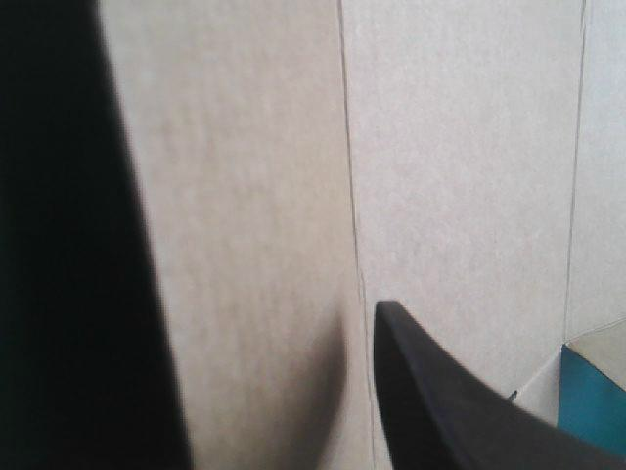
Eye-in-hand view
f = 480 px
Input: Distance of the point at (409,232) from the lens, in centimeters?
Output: 16.8 centimeters
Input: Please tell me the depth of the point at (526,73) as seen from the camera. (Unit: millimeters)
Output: 207 millimeters
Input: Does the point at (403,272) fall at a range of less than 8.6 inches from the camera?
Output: yes
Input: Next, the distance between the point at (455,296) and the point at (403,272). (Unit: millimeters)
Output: 39 millimeters
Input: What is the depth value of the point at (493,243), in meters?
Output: 0.210 meters
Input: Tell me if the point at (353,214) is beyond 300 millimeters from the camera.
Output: no
